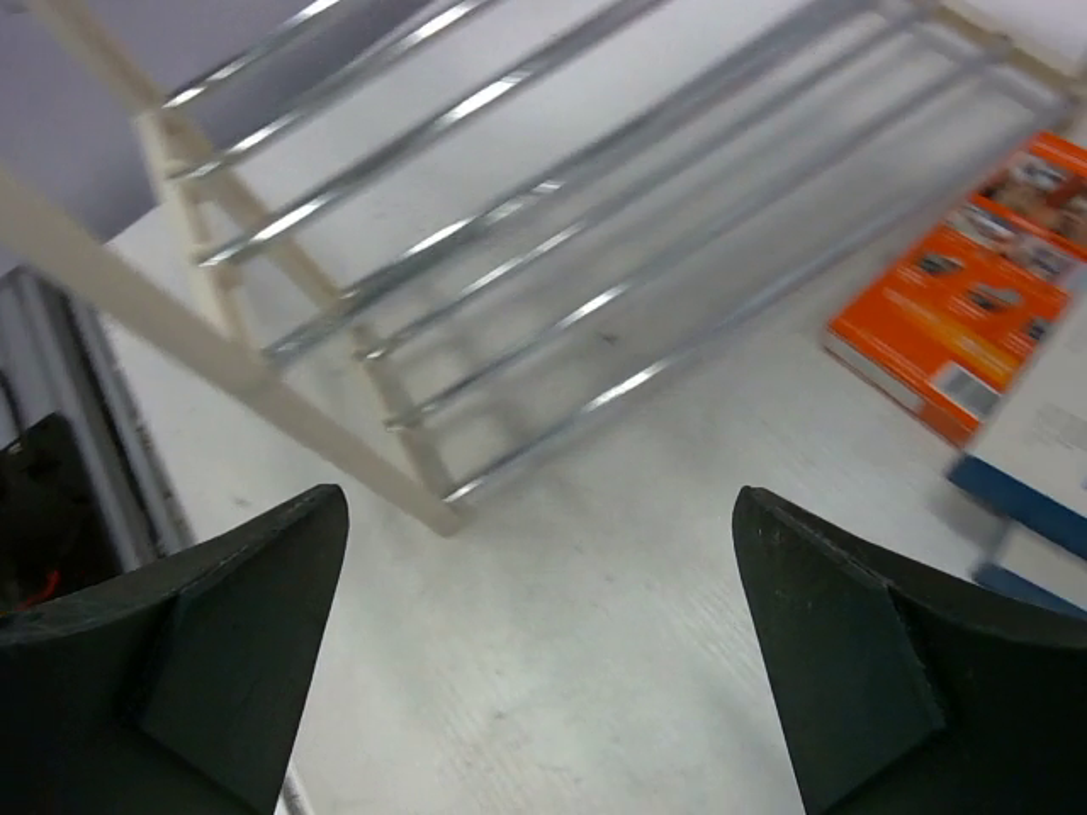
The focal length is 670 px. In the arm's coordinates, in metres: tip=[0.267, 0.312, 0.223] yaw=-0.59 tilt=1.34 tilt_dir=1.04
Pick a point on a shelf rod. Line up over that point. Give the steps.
Shelf rod: pixel (843, 148)
Where the gripper would land: (646, 630)
Offset right in the picture ≈ 0.149 m
Offset up in the picture ≈ 0.290 m
Picture right, in the arm's axes = (cos(yaw), sin(yaw)) = (cos(-0.59), sin(-0.59)) = (0.831, -0.556)
Picture up, in the arm's axes = (-sin(yaw), cos(yaw)) = (0.556, 0.831)
Move = offset right × picture right + offset up × picture up = 0.149 × (0.831, -0.556) + 0.290 × (0.556, 0.831) = (0.285, 0.158) m
New position = tip + move = (0.267, 0.312) + (0.285, 0.158) = (0.552, 0.470) m
Distance to move = √(0.285² + 0.158²) = 0.326 m
Already lined up (within 0.02 m)? 0.326 ≥ 0.02, so no
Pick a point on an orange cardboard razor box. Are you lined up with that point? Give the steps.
Orange cardboard razor box: pixel (945, 330)
Where the gripper would land: (646, 630)
Offset right in the picture ≈ 0.166 m
Offset up in the picture ≈ 0.137 m
Picture right, in the arm's axes = (cos(yaw), sin(yaw)) = (cos(-0.59), sin(-0.59)) = (0.831, -0.556)
Picture up, in the arm's axes = (-sin(yaw), cos(yaw)) = (0.556, 0.831)
Move = offset right × picture right + offset up × picture up = 0.166 × (0.831, -0.556) + 0.137 × (0.556, 0.831) = (0.214, 0.022) m
New position = tip + move = (0.267, 0.312) + (0.214, 0.022) = (0.481, 0.334) m
Distance to move = √(0.214² + 0.022²) = 0.215 m
Lined up (within 0.02 m)? 0.215 ≥ 0.02, so no
